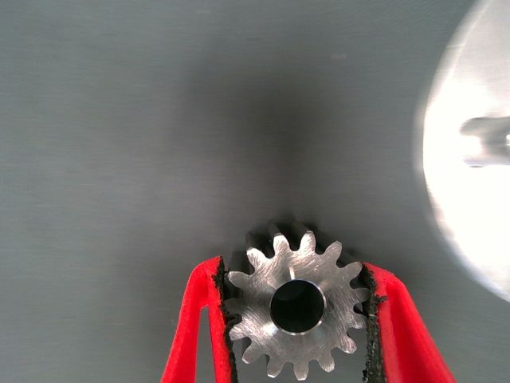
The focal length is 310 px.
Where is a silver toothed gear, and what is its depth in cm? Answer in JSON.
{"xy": [296, 303], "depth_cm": 9.5}
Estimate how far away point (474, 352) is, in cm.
12.1
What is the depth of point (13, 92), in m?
0.10
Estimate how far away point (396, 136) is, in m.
0.11
